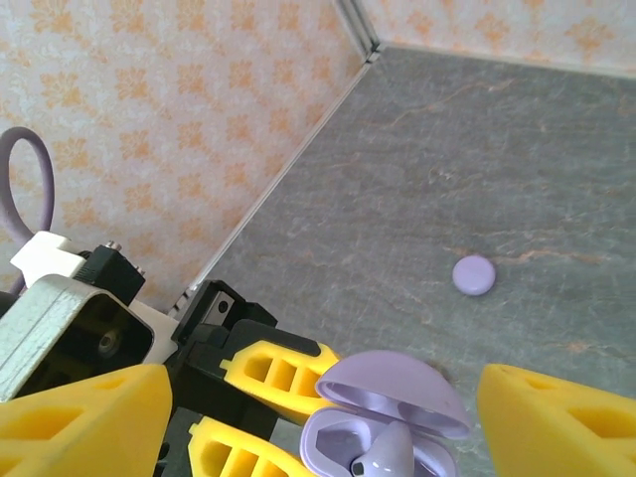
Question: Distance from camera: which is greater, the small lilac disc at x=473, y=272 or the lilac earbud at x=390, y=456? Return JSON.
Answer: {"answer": "small lilac disc"}

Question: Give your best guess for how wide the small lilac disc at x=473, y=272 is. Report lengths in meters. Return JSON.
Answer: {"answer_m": 0.048}

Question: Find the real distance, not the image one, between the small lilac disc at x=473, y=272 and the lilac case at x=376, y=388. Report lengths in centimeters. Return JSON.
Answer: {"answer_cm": 39.0}

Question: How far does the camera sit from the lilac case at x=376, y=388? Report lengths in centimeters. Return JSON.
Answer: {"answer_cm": 11.3}

